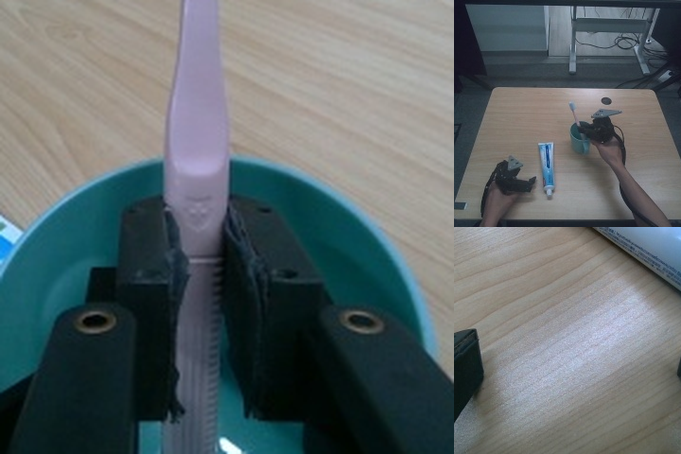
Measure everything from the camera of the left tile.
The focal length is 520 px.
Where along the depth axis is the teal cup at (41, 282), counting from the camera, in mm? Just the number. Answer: 117
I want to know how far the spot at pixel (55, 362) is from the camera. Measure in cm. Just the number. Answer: 6.1
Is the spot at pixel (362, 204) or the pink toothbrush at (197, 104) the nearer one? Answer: pink toothbrush at (197, 104)
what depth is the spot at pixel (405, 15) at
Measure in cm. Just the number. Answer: 33.5
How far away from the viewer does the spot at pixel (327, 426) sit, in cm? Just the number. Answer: 7.3
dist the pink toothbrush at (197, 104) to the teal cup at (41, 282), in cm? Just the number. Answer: 6.1
